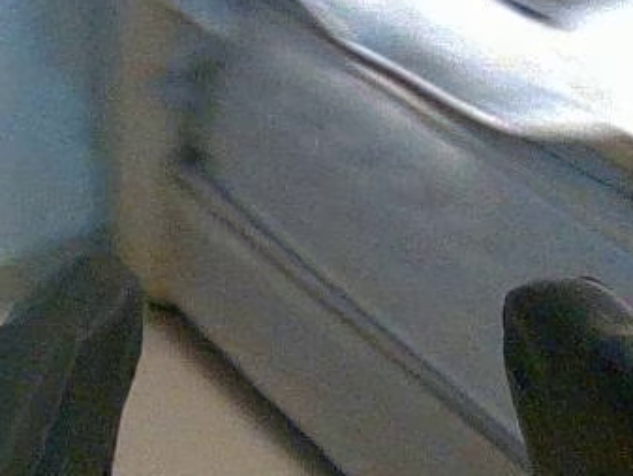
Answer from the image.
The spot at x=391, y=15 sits 66.8 cm from the camera.
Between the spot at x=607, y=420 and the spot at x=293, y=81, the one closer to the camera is the spot at x=607, y=420.
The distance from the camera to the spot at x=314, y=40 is 70.4 cm.
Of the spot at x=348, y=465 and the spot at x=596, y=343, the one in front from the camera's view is the spot at x=596, y=343.
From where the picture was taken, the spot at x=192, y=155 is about 89.7 cm away.
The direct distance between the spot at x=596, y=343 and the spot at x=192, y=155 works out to 84.2 cm.
